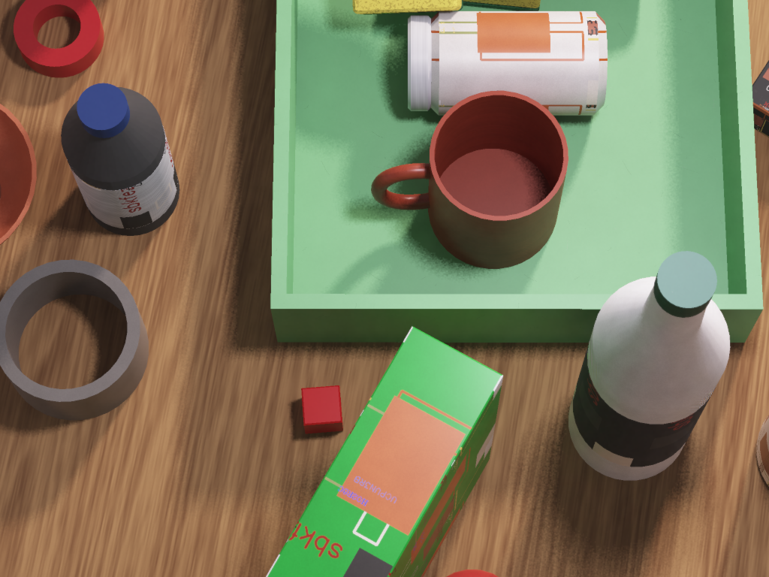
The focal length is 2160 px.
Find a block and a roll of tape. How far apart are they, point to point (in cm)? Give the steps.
Block: at (322, 409), depth ≈ 134.9 cm
Roll of tape: at (66, 55), depth ≈ 142.8 cm
Difference across the image ≈ 28.7 cm
Depth difference = 142.8 - 134.9 = 7.9 cm
Total distance = √(difference across the image² + depth difference²) = √(28.7² + 7.9²) = 29.8 cm
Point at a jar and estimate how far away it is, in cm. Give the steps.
Location: (508, 58)
Edges: (408, 63), (607, 63)
Size in the image = 607 - 408 = 199 px
Actual size ≈ 12.7 cm
Depth = focal length · actual size / size in the image = 2160 · 12.7 / 199 = 137.8 cm
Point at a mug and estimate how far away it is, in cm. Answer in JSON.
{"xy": [488, 176], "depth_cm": 141.3}
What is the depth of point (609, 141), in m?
1.423
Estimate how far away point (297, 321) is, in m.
1.343
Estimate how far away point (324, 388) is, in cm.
135.4
